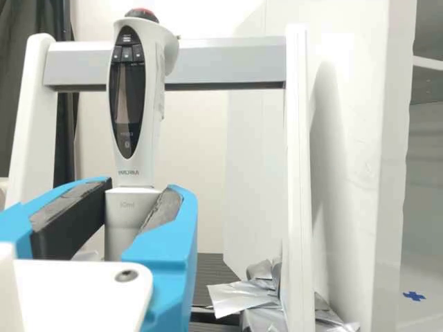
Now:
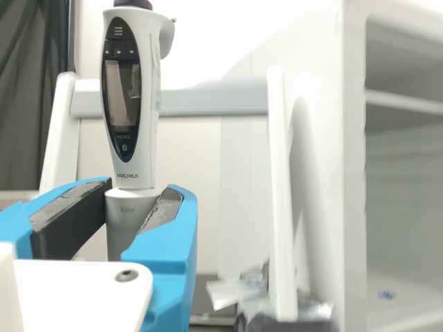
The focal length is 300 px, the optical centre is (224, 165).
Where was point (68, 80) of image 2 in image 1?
[40, 43]
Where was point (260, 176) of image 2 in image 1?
[273, 159]
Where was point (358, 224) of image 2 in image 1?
[395, 226]
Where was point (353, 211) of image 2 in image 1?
[390, 210]
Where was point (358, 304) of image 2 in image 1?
[388, 321]
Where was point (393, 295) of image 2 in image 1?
[423, 298]
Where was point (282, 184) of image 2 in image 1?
[300, 175]
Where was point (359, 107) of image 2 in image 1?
[406, 78]
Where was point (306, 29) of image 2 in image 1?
out of view
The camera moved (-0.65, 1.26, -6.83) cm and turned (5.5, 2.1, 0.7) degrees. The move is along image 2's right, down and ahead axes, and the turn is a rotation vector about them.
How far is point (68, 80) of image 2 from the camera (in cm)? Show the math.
Match in image 1: (40, 43)
Lens distortion: small
Without the rotation = (40, 43) rotated by (-5.5, -2.1, -0.7) degrees = (30, 75)
Shift in x = 30 - 68 = -38 px
Pixels from centre = 30 - 224 = -194 px
Depth = (focal length * move right - pixels from centre * move ahead) / shift = (300 * (-0.65) - (-194) * (-6.83)) / (-38) = (-195 - 1325.02) / (-38) = -1520.02 / (-38) = 40.0 cm
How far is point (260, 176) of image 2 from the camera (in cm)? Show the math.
Match in image 1: (273, 159)
Lens distortion: small
Without the rotation = (273, 159) rotated by (-5.5, -2.1, -0.7) degrees = (262, 187)
Shift in y = 187 - 176 = 11 px
Pixels from centre = 187 - 165 = 22 px
Depth = (focal length * move down - pixels from centre * move ahead) / shift = (300 * 1.26 - 22 * (-6.83)) / 11 = (378 - (-150.26)) / 11 = 528.26 / 11 = 48.0 cm
